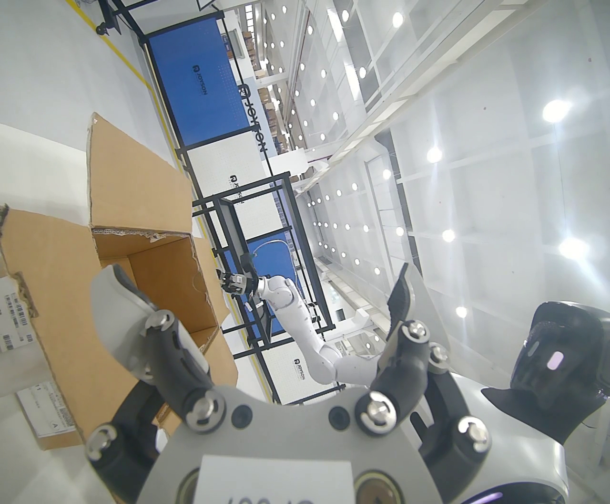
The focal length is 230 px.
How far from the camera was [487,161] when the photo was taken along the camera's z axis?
3.892 metres

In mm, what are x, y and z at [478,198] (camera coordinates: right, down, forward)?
(3520, -1090, 4147)

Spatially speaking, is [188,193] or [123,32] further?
[123,32]

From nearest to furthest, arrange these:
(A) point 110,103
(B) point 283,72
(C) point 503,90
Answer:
(A) point 110,103, (C) point 503,90, (B) point 283,72

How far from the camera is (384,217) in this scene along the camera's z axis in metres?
5.868

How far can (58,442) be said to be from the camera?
216mm

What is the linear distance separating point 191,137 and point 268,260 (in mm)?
1927

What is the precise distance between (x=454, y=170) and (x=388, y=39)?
8.834ft

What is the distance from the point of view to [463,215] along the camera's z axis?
440.0cm

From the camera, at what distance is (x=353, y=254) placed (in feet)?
23.275

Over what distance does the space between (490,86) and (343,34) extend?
9.656 ft

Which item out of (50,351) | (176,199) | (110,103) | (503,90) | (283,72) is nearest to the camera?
(50,351)

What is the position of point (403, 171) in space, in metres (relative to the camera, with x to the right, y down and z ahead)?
(2.561, -1.956, 5.151)

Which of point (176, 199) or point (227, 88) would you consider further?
point (227, 88)

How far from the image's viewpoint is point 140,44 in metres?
2.684

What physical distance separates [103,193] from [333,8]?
6.158m

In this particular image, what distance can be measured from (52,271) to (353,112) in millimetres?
6102

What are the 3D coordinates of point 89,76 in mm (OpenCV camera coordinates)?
(-1476, -1316, 1506)

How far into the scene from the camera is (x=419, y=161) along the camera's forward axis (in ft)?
15.732

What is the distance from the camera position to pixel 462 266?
4.643 m

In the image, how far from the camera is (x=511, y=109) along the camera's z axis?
136.12 inches

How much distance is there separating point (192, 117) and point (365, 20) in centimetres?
371.4

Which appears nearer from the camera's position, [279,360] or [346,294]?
[279,360]
